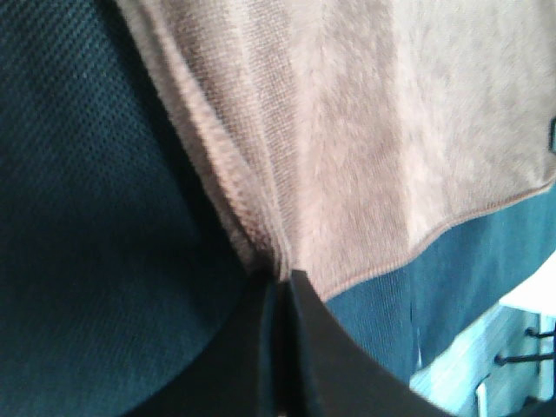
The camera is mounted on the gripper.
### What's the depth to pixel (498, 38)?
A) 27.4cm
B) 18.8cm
A

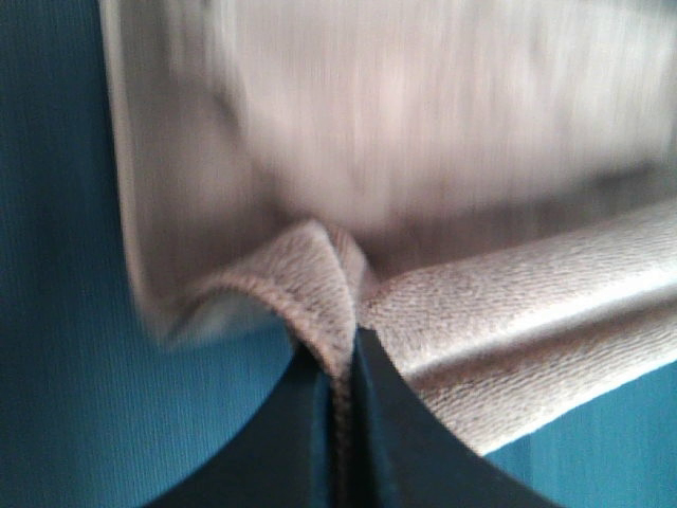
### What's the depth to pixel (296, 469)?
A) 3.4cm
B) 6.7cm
B

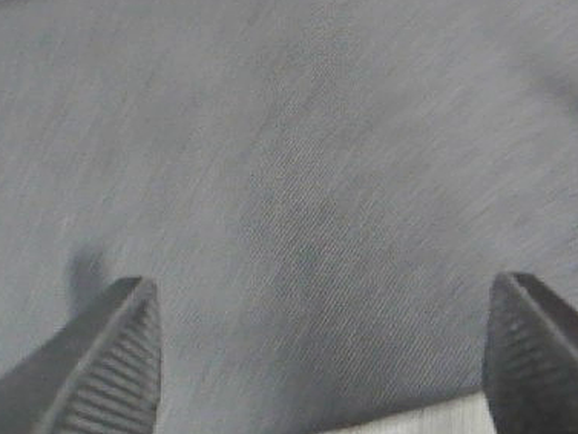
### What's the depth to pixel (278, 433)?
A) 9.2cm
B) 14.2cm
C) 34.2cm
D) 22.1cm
C

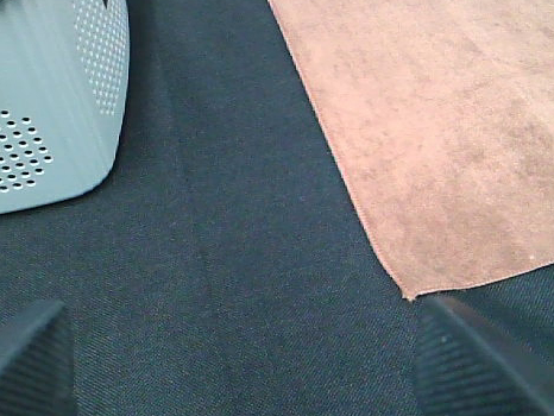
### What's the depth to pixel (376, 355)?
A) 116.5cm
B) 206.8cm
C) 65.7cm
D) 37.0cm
D

